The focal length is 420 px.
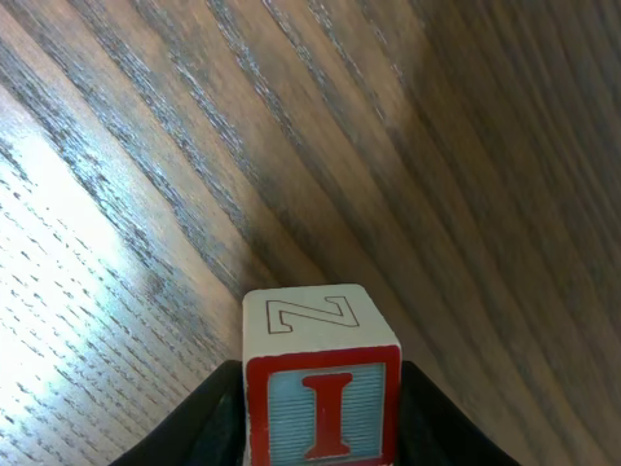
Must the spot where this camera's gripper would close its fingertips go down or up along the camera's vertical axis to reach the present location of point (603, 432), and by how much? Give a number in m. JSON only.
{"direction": "down", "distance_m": 0.034}

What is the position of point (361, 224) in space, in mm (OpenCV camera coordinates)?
(13, -2, 105)

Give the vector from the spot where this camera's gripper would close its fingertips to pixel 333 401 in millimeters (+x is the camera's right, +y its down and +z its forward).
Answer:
(4, -2, -16)

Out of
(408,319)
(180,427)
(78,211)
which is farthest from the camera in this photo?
(408,319)

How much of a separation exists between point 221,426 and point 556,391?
111mm

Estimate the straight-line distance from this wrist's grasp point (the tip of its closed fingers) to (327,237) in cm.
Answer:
3.4

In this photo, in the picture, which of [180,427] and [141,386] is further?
[141,386]

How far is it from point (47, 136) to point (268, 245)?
5.3cm

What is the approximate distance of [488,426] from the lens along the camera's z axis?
5.12 inches

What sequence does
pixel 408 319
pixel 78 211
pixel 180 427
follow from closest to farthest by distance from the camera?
1. pixel 180 427
2. pixel 78 211
3. pixel 408 319

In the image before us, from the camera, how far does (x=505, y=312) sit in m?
0.119

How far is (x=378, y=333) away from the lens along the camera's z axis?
83 millimetres

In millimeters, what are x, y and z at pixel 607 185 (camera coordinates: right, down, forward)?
(82, -13, 114)

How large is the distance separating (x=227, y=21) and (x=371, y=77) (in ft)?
0.110

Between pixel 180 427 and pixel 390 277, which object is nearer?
pixel 180 427

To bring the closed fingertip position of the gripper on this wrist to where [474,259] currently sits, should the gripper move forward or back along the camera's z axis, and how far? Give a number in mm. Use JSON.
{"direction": "forward", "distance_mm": 18}

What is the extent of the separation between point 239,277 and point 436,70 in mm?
68

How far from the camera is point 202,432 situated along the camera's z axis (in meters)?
0.064

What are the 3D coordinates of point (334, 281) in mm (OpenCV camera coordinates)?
(6, 12, 108)

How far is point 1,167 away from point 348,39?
7.9cm

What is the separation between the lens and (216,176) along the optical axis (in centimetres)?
9.6

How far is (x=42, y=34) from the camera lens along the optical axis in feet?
0.271

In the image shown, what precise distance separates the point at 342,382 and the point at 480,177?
0.063 m

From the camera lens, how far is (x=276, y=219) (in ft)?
0.331

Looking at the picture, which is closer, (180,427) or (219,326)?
(180,427)

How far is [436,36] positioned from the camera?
9.5 cm

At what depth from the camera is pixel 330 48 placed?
3.64 inches
